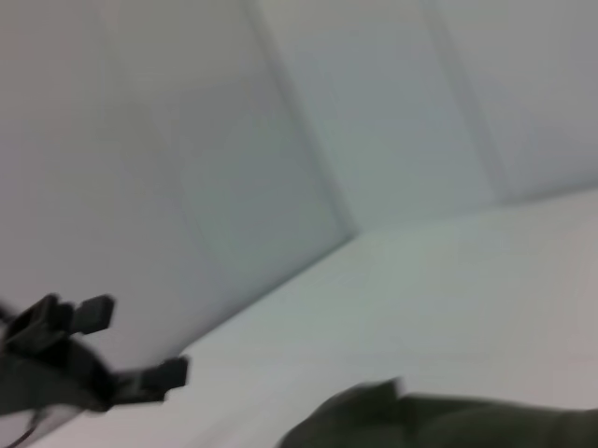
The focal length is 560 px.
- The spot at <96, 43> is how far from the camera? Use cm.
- 101.6 cm
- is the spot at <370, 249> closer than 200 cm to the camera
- yes
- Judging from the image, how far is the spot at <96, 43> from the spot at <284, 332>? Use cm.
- 61.1 cm
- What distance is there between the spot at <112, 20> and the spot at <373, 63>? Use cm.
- 50.6 cm
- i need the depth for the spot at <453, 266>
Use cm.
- 87.8 cm
